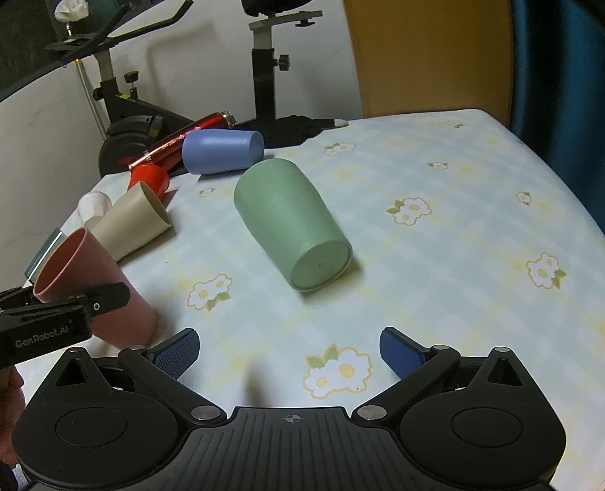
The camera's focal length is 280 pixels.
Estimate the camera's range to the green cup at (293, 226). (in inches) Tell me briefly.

7.7 inches, roughly.

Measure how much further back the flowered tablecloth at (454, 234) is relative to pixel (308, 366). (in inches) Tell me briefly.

Around 1.5 inches, I think.

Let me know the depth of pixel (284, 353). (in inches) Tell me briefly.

The depth is 7.7 inches.

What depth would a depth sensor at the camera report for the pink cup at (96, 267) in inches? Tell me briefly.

It's roughly 6.5 inches from the lens.

